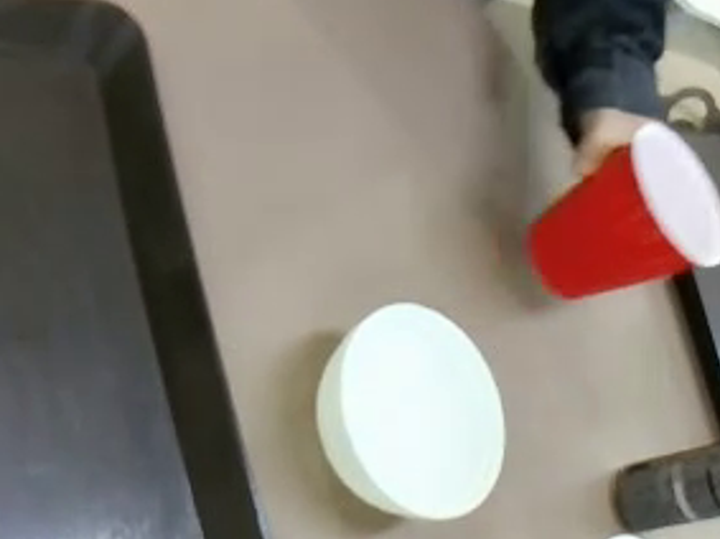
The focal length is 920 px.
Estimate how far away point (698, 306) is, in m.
0.783
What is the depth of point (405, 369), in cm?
46.3
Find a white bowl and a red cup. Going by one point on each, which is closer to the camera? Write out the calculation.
White bowl: at (413, 418), depth: about 45.9 cm
Red cup: at (644, 219), depth: about 54.2 cm
Depths: 45.9 < 54.2
Answer: white bowl
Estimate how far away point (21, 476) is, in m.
0.349
